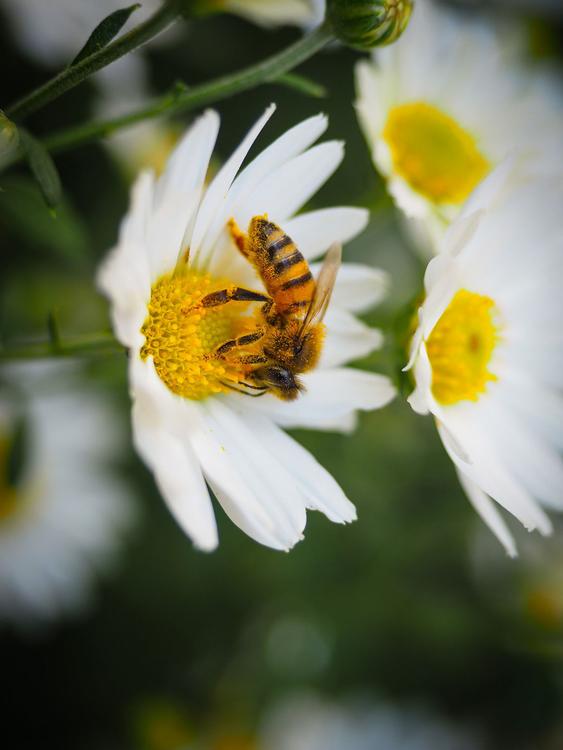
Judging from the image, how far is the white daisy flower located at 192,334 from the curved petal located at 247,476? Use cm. 1.4 centimetres
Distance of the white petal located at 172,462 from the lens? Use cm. 9.1 centimetres
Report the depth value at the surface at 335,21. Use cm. 10.4 centimetres
